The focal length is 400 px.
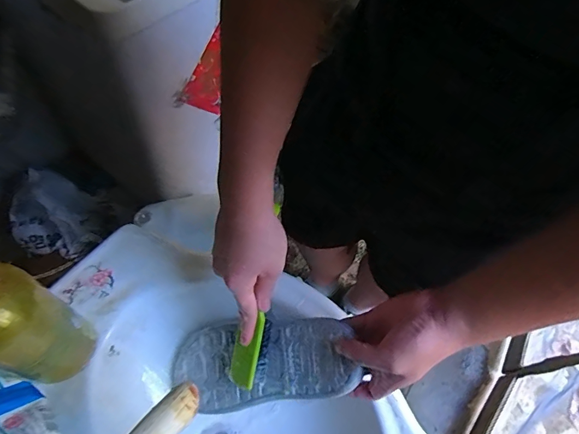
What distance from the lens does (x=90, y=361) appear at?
49.4cm

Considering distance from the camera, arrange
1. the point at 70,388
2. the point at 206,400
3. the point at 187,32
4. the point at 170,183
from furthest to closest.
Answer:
the point at 170,183, the point at 187,32, the point at 206,400, the point at 70,388

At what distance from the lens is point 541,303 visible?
1.137 ft

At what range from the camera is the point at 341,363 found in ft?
1.458

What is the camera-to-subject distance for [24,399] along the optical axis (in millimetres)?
421

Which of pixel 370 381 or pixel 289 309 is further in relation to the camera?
pixel 289 309

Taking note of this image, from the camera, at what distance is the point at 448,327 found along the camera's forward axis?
37.9 centimetres

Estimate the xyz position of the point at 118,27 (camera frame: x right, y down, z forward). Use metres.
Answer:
(-0.295, -0.329, 0.686)

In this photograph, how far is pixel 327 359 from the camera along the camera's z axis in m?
0.455

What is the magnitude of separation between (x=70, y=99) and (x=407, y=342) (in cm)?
87.8

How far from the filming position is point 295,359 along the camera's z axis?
0.484 metres

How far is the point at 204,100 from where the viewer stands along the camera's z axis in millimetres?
927

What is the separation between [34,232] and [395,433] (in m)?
1.180

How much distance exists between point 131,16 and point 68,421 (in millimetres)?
624

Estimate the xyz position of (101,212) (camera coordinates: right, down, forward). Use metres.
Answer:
(-0.613, -0.014, 1.298)

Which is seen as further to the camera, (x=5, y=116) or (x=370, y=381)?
(x=5, y=116)

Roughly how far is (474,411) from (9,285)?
120.0 centimetres

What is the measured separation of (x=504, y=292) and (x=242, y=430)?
40.5 cm

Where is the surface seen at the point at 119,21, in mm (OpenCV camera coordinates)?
(-290, -335, 677)

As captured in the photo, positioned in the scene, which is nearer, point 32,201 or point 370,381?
point 370,381

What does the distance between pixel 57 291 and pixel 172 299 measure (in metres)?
0.145

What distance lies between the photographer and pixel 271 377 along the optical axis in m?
0.497

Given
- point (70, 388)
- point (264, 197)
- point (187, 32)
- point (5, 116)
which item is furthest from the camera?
point (5, 116)
